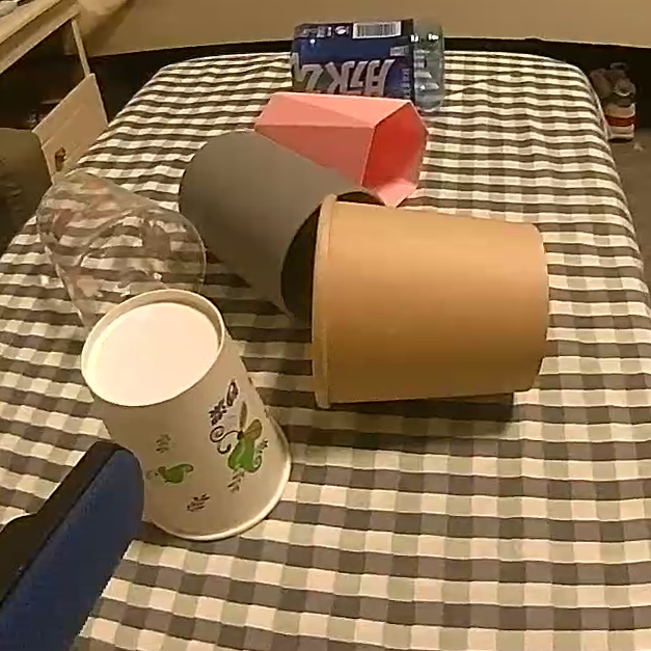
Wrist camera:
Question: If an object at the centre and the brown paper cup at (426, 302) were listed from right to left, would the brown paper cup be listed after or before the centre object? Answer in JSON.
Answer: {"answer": "before"}

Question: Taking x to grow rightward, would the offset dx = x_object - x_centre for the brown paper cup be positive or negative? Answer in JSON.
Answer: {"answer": "positive"}

